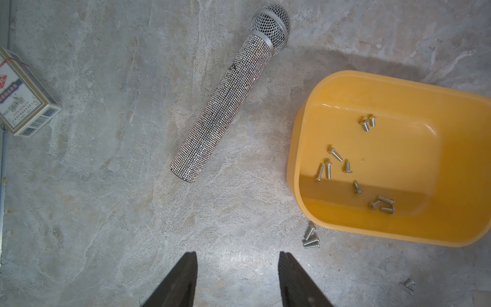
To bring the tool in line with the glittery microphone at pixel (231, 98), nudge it left.
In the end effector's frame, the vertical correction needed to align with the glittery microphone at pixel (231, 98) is 5.6 cm up.
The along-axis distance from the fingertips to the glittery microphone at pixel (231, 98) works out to 15.4 cm.
